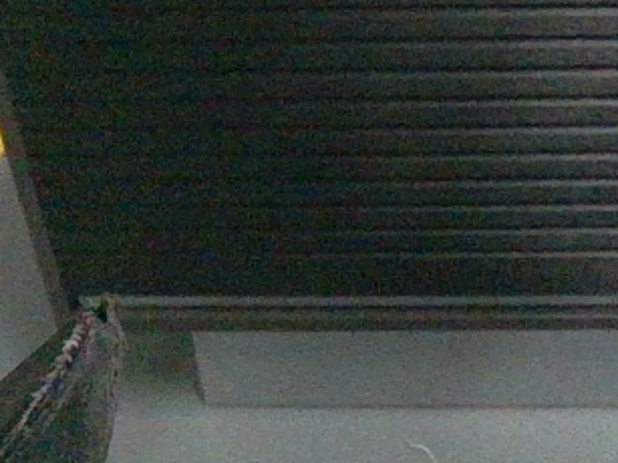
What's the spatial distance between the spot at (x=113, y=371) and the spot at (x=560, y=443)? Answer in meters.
0.733 m

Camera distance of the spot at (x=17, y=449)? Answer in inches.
3.2 in

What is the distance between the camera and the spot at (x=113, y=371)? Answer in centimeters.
10.4 cm

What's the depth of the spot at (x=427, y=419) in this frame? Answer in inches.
31.4 in

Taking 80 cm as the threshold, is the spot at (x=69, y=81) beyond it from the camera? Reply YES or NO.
NO

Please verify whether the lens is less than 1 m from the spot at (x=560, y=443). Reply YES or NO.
YES

